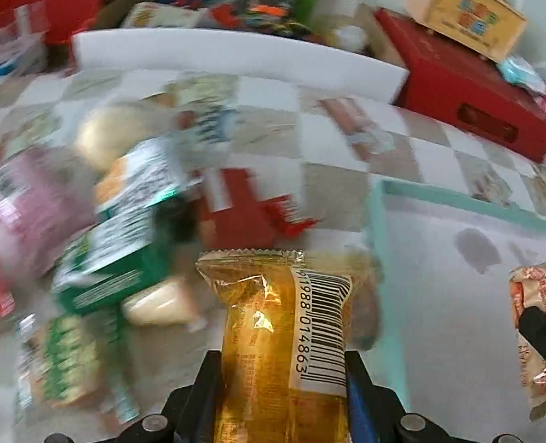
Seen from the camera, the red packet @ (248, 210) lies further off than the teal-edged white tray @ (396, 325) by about 3.3 centimeters.
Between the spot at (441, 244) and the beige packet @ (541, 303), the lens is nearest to the beige packet @ (541, 303).
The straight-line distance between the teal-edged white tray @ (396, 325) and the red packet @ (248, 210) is 11.4 centimeters.
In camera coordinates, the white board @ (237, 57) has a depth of 36.3 centimeters.
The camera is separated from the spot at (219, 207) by 20.9 centimeters.
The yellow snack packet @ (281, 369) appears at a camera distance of 9.1 centimeters.
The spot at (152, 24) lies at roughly 40.7 centimeters from the camera.
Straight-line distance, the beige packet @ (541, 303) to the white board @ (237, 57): 37.6 centimeters.
